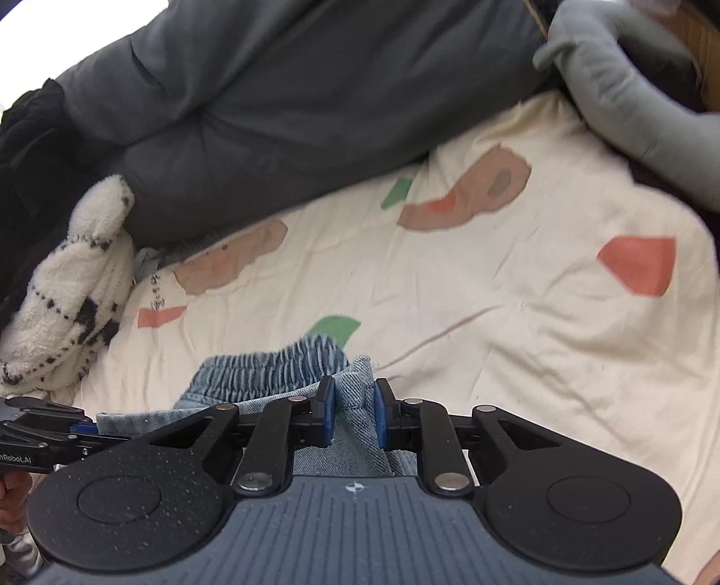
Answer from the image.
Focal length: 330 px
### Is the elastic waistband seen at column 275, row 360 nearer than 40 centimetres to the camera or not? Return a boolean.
true

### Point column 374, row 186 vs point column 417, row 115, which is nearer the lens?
The closer one is point column 417, row 115.

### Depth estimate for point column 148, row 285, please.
46.8 centimetres.

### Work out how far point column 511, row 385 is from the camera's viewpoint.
The camera is 21.9 centimetres from point column 511, row 385.

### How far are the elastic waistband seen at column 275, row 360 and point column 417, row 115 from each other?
It's about 30.6 centimetres.

